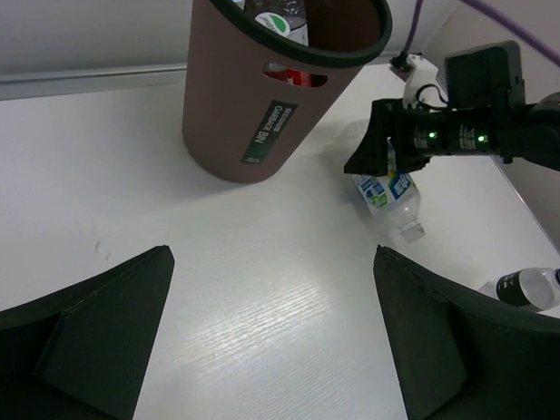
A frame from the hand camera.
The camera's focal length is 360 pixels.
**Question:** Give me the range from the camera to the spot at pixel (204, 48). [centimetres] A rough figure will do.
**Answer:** 33

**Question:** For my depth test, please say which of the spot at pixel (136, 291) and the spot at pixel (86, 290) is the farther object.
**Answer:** spot at pixel (136, 291)

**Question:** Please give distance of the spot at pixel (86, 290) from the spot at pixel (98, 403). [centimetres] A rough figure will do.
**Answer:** 3

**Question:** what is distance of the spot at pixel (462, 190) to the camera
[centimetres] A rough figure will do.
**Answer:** 66

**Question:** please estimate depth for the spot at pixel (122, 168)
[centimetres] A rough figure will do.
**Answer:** 45

